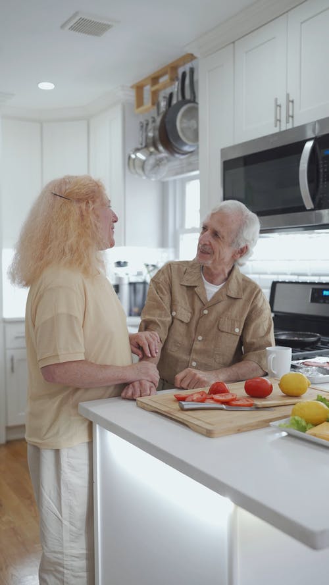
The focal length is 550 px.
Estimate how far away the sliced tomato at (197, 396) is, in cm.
140.1
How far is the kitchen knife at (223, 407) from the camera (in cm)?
133.9
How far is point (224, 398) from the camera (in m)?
1.39
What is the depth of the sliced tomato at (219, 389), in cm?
147.9
